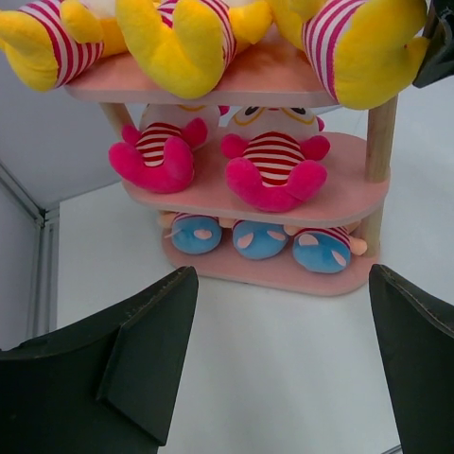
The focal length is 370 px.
fingertip distance (the wooden post at (382, 117)): 12.2 inches
fingertip distance (the toy at (50, 40)): 13.6 inches
